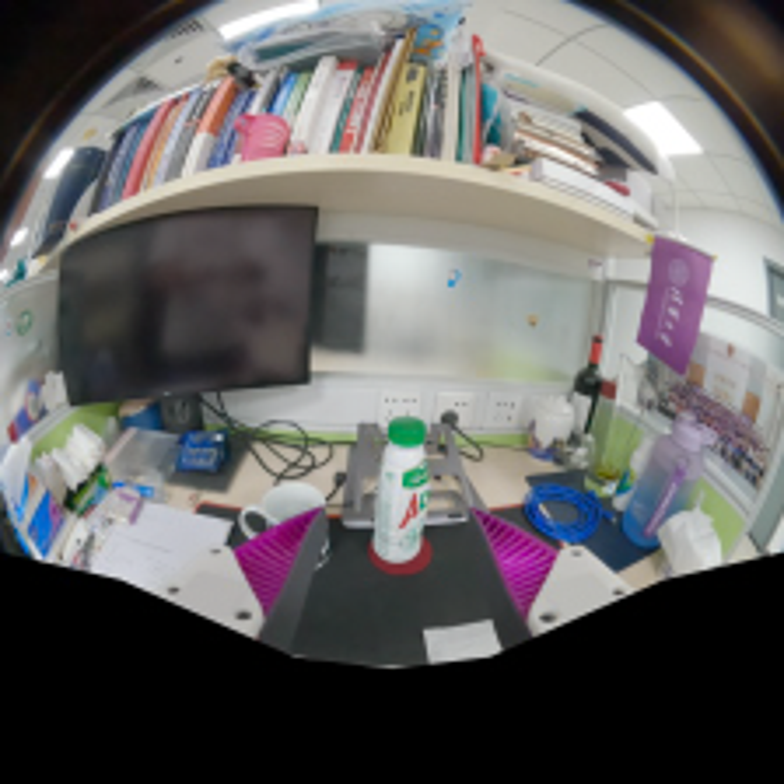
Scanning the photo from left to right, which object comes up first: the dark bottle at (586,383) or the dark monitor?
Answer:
The dark monitor
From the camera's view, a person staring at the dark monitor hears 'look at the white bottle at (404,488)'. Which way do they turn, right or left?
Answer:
Right
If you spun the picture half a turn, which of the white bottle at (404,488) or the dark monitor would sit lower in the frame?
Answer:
The dark monitor
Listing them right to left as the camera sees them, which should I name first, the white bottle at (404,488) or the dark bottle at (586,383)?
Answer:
The dark bottle
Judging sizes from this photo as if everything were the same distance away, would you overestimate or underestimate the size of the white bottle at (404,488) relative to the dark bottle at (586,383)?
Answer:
Overestimate
